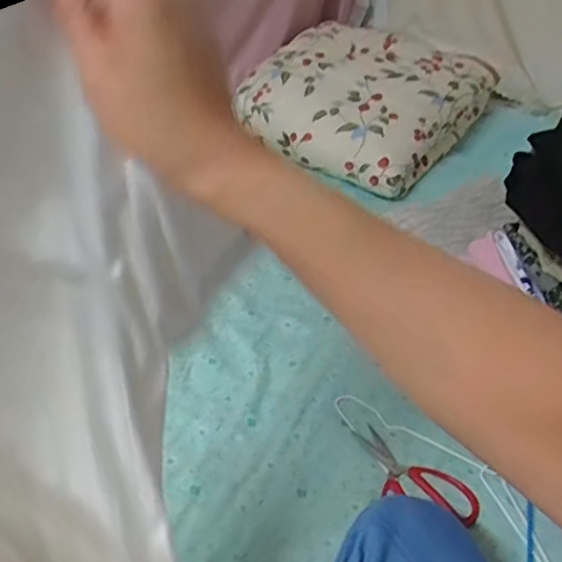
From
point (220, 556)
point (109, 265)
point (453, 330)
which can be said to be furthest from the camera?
point (220, 556)

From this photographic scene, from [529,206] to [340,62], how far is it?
0.802 m

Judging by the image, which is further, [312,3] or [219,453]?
[312,3]

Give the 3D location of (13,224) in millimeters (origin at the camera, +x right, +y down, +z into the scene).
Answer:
(-144, -31, 324)

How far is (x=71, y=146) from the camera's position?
1.021ft

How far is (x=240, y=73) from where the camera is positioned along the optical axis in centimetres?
148.1

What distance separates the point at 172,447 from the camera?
29.05 inches

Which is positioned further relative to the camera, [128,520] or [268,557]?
[268,557]

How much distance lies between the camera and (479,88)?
1.419m

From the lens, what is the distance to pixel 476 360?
268mm

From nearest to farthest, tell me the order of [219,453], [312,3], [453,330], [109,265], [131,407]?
[453,330]
[109,265]
[131,407]
[219,453]
[312,3]

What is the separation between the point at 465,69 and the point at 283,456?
1083mm

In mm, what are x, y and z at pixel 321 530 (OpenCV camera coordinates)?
(44, 270, 650)

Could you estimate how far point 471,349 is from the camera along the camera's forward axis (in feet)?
0.877

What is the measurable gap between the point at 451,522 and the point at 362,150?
0.841 m

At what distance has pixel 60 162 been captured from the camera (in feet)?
1.033

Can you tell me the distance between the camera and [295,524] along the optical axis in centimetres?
65.8

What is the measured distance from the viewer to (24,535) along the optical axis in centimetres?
41.9

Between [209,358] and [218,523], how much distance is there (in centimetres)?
26.1

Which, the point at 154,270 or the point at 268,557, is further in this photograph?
the point at 268,557

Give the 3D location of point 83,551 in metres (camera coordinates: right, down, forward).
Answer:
(-0.140, 0.193, 0.429)

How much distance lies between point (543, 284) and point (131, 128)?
0.641 m

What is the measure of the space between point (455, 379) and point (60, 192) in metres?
0.224
